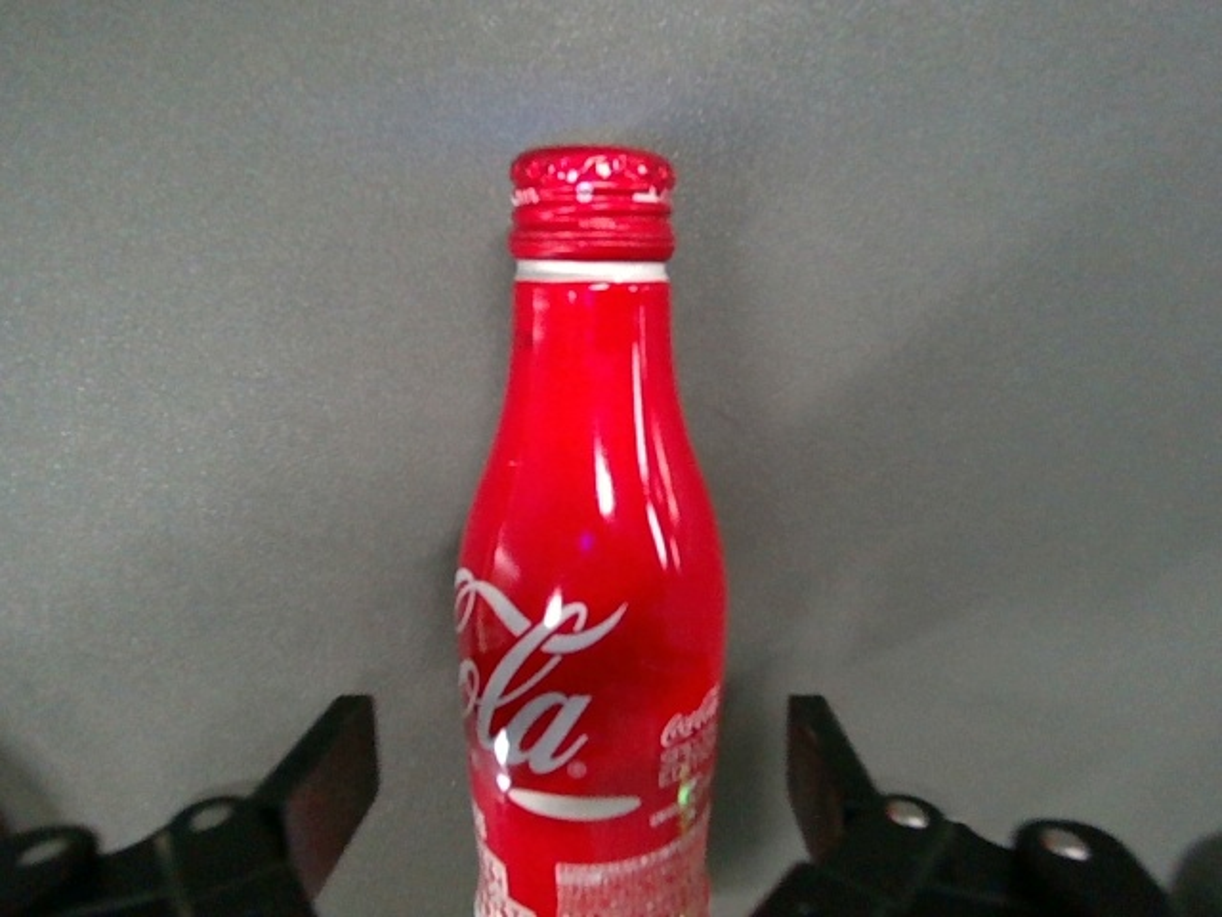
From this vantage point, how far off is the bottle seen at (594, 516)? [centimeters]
11.5 cm.
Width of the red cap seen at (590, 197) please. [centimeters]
1.8 cm.
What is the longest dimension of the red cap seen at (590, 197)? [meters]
0.026 m.
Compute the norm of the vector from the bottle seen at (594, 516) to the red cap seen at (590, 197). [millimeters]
50 mm.
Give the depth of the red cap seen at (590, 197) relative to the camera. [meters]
0.115 m.
